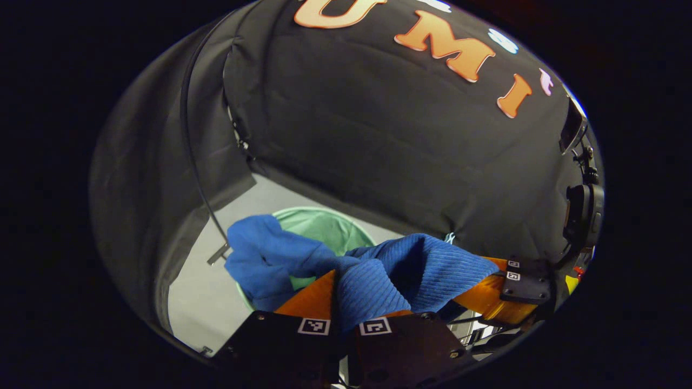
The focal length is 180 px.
Between the spot at [444, 231] and the spot at [460, 105], the lens is nearest to the spot at [460, 105].
The camera is separated from the spot at [386, 87] by 507 mm.
Looking through the camera, the spot at [273, 133] is about 747 mm away.
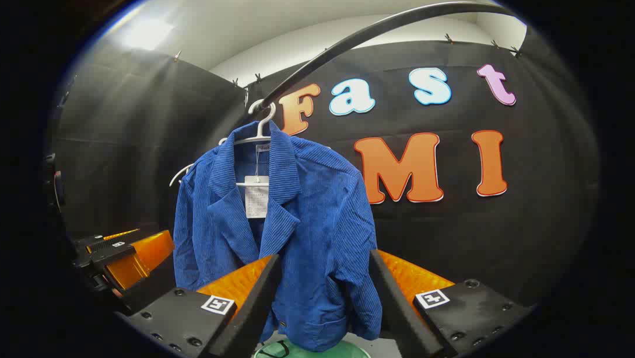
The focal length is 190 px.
Between the spot at [219, 135] and the jacket located at [295, 234], the lens is nearest to the jacket located at [295, 234].
The camera is separated from the spot at [471, 232] by 559 mm.
Looking through the camera, the spot at [297, 163] is about 335 mm away.
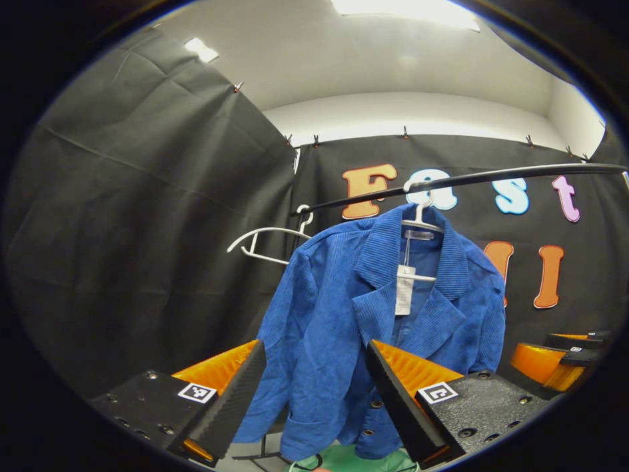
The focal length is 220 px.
Between the paper tag located at [404, 298] and the spot at [308, 387], the lens is nearest to the spot at [308, 387].
The camera is separated from the spot at [143, 204] by 464 mm.
Looking through the camera, the spot at [428, 159] is about 857 mm away.
